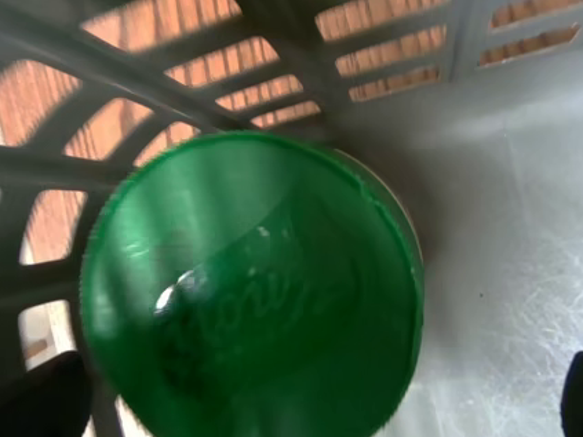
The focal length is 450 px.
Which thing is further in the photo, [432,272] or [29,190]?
[432,272]

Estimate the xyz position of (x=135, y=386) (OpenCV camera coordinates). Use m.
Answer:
(-0.031, 0.033, 0.089)

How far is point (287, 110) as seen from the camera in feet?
0.456

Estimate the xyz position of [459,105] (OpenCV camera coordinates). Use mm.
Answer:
(54, -36, 142)

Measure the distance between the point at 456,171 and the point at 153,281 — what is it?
0.107 meters

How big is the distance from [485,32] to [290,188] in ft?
0.215

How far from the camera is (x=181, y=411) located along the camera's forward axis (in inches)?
3.41

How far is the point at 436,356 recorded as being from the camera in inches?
6.15

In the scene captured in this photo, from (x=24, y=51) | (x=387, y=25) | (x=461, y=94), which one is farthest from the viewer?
(x=461, y=94)

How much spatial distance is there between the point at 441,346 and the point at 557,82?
9.4 cm

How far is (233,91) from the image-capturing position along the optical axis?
110mm

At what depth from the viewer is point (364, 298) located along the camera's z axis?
7.8cm

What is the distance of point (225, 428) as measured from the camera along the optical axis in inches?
3.33

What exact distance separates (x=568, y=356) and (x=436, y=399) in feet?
0.152

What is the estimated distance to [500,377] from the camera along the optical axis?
15.1 centimetres

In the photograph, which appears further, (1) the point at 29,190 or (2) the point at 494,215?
(2) the point at 494,215

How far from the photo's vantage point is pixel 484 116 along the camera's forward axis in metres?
0.144

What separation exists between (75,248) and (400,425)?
0.126 metres

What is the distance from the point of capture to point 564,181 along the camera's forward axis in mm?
141

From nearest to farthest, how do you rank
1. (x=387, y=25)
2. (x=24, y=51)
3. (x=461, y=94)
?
(x=24, y=51), (x=387, y=25), (x=461, y=94)

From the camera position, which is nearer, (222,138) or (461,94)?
(222,138)

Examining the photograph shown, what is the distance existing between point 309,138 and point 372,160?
0.91 inches

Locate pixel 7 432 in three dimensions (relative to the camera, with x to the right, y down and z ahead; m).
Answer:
(-0.043, 0.033, 0.068)
